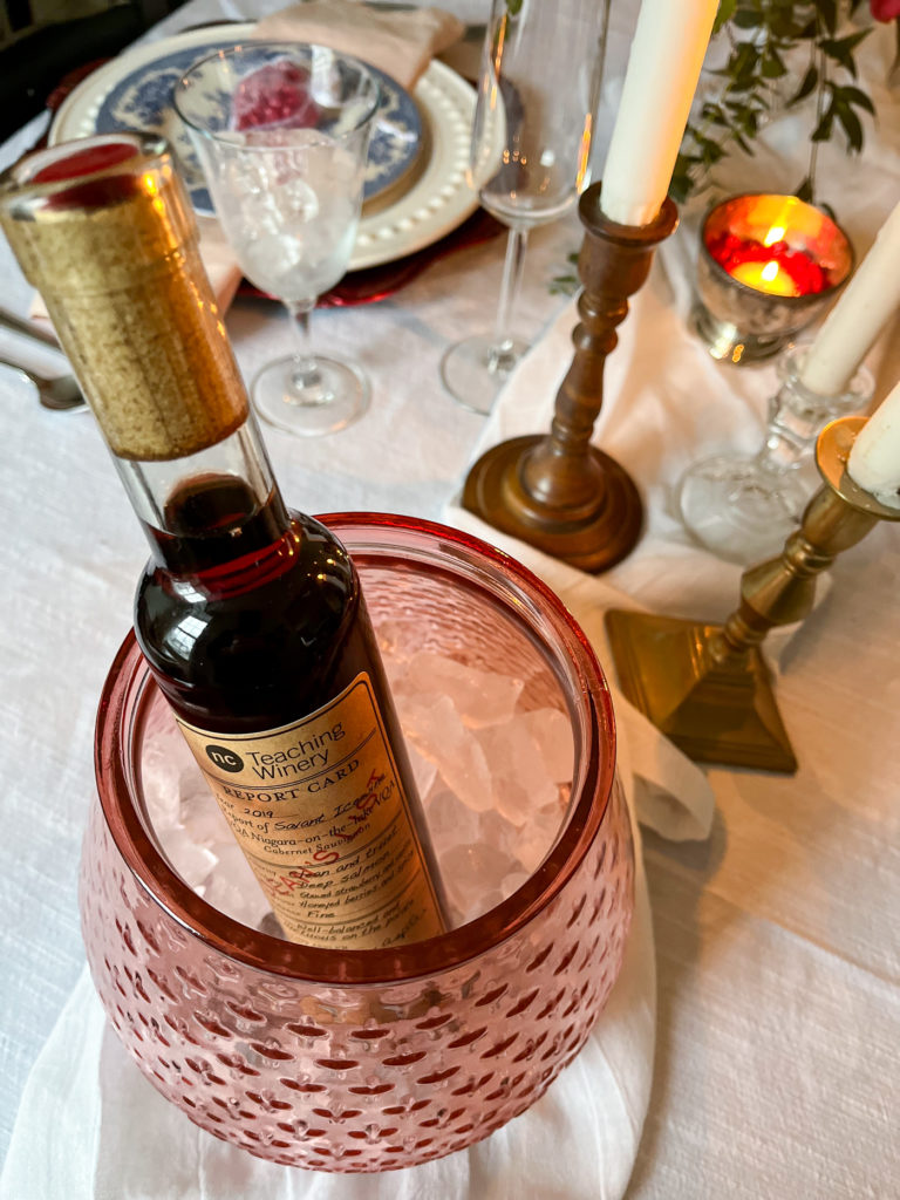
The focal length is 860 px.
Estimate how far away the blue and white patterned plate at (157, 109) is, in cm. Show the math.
Endpoints: (95, 130), (423, 121)
Actual span ≈ 24.7 cm
Span in the image = √((423 − 95)² + (130 − 121)²) = 328 px
Depth = focal length × actual span ÷ span in the image = 860 × 24.7 ÷ 328 = 64.8 cm
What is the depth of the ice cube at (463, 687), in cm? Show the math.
Endpoints: (405, 677), (515, 710)
Actual span ≈ 5.0 cm
Span in the image = √((515 − 405)² + (710 − 677)²) = 115 px
Depth = focal length × actual span ÷ span in the image = 860 × 5.0 ÷ 115 = 37.4 cm
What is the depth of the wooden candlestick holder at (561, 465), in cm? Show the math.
Endpoints: (673, 202), (532, 548)
Actual span ≈ 21.5 cm
Span in the image = √((673 − 532)² + (548 − 202)²) = 374 px
Depth = focal length × actual span ÷ span in the image = 860 × 21.5 ÷ 374 = 49.4 cm
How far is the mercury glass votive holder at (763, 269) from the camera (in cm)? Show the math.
Endpoints: (763, 193), (763, 361)
Actual span ≈ 10.8 cm
Span in the image = 361 − 193 = 168 px
Depth = focal length × actual span ÷ span in the image = 860 × 10.8 ÷ 168 = 55.3 cm
